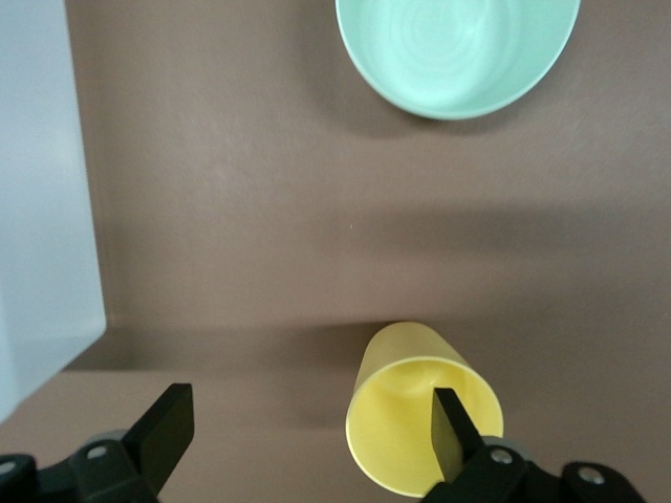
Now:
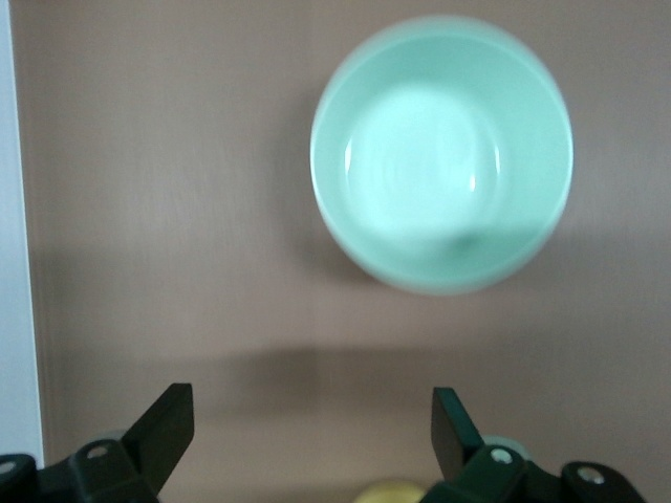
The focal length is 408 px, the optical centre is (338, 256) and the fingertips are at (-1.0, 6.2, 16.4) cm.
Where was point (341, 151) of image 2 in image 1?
[363, 3]
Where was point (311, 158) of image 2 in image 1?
[337, 6]
